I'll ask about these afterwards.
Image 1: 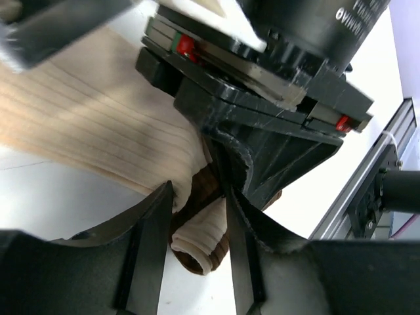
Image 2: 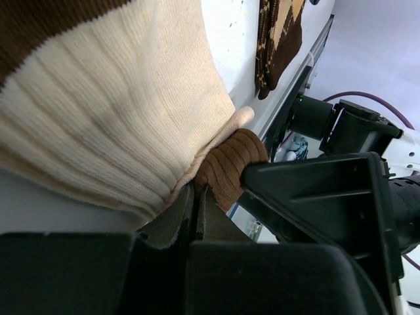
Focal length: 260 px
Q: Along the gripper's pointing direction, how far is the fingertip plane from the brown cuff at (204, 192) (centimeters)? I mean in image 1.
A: 1.3 cm
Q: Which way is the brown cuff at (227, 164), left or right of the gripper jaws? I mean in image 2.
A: right
